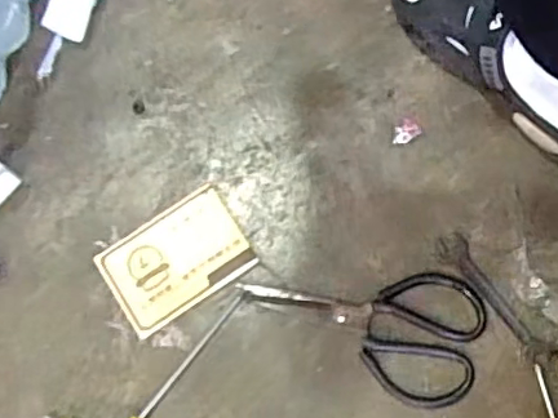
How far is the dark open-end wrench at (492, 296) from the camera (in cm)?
67.0
